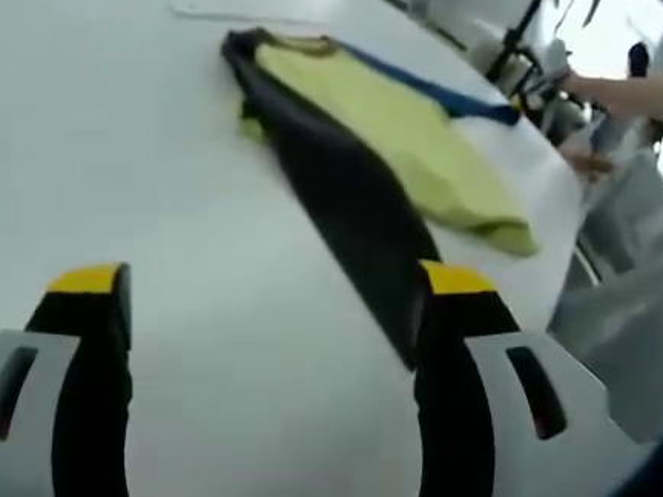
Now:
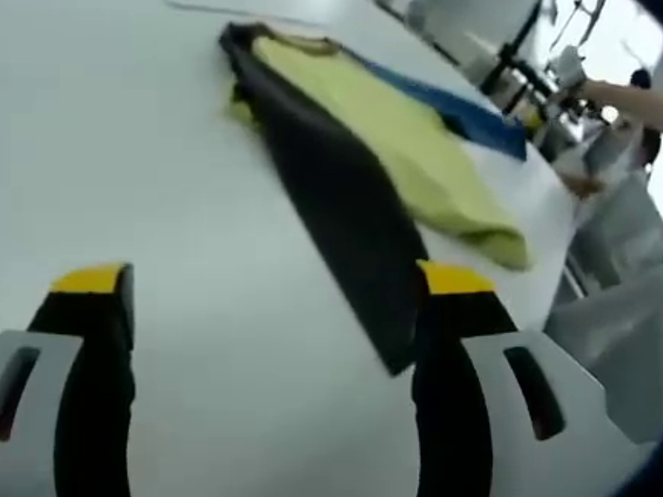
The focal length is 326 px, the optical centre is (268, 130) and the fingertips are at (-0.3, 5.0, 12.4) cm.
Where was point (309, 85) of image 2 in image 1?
[311, 89]
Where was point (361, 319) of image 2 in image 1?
[372, 317]
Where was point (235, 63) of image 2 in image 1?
[239, 73]
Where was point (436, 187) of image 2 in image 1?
[442, 183]
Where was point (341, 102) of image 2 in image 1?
[343, 103]
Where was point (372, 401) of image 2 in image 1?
[379, 400]
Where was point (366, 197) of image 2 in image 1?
[372, 199]
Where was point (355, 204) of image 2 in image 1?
[362, 206]
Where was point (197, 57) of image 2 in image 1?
[200, 67]
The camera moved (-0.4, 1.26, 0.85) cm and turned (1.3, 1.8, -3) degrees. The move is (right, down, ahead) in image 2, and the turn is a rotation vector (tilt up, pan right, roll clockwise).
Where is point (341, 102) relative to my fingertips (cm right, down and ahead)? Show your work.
Match in image 1: (343, 103)
Lens distortion: too large to triangulate
Estimated depth ≈ 35.7 cm
Right of the camera ≈ 8.1 cm
Down from the camera ≈ -3.2 cm
Offset = (right, down, depth) - fingertips = (8.1, -3.2, 35.7) - (-0.3, 5.0, 12.4) = (8.4, -8.2, 23.3) cm
Is that point where the fingertips would close? no
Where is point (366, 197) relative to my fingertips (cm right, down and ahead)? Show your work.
Match in image 1: (372, 199)
Lens distortion: too large to triangulate
Estimated depth ≈ 23.9 cm
Right of the camera ≈ 7.5 cm
Down from the camera ≈ 5.1 cm
Offset = (right, down, depth) - fingertips = (7.5, 5.1, 23.9) - (-0.3, 5.0, 12.4) = (7.8, 0.1, 11.5) cm
Is that point where the fingertips would close? no
